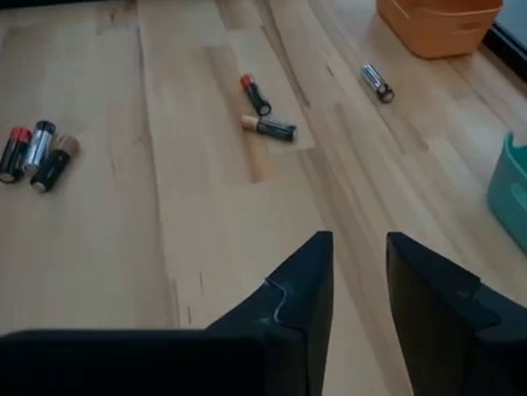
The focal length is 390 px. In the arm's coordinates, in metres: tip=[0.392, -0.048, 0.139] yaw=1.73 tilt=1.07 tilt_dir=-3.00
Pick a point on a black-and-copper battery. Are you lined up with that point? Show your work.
Black-and-copper battery: at (9, 174)
Where the gripper would land if lowered straight down: (325, 385)
Offset right in the picture ~ -0.237 m
Offset up in the picture ~ 0.135 m
Picture right, in the arm's axes = (cos(yaw), sin(yaw)) = (cos(1.73), sin(1.73)) = (-0.159, 0.987)
Picture up, in the arm's axes = (-sin(yaw), cos(yaw)) = (-0.987, -0.159)
Move = offset right * picture right + offset up * picture up = -0.237 * (-0.159, 0.987) + 0.135 * (-0.987, -0.159) = (-0.096, -0.255) m
Target = tip + move = (0.392, -0.048) + (-0.096, -0.255) = (0.296, -0.303) m
Distance to move = sqrt((-0.096)**2 + (-0.255)**2) = 0.272 m
Lined up (within 0.02 m)? 0.272 >= 0.02, so no
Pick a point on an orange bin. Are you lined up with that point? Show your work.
Orange bin: at (440, 19)
Where the gripper would land if lowered straight down: (325, 385)
Offset right in the picture ~ 0.117 m
Offset up in the picture ~ 0.326 m
Picture right, in the arm's axes = (cos(yaw), sin(yaw)) = (cos(1.73), sin(1.73)) = (-0.159, 0.987)
Picture up, in the arm's axes = (-sin(yaw), cos(yaw)) = (-0.987, -0.159)
Move = offset right * picture right + offset up * picture up = 0.117 * (-0.159, 0.987) + 0.326 * (-0.987, -0.159) = (-0.340, 0.064) m
Target = tip + move = (0.392, -0.048) + (-0.340, 0.064) = (0.052, 0.016) m
Distance to move = sqrt((-0.340)**2 + 0.064**2) = 0.346 m
Lined up (within 0.02 m)? 0.346 >= 0.02, so no
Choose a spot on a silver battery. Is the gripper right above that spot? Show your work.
Silver battery: at (44, 132)
Where the gripper would land if lowered straight down: (325, 385)
Offset right in the picture ~ -0.228 m
Offset up in the picture ~ 0.177 m
Picture right, in the arm's axes = (cos(yaw), sin(yaw)) = (cos(1.73), sin(1.73)) = (-0.159, 0.987)
Picture up, in the arm's axes = (-sin(yaw), cos(yaw)) = (-0.987, -0.159)
Move = offset right * picture right + offset up * picture up = -0.228 * (-0.159, 0.987) + 0.177 * (-0.987, -0.159) = (-0.138, -0.253) m
Target = tip + move = (0.392, -0.048) + (-0.138, -0.253) = (0.254, -0.301) m
Distance to move = sqrt((-0.138)**2 + (-0.253)**2) = 0.288 m
Lined up (within 0.02 m)? 0.288 >= 0.02, so no
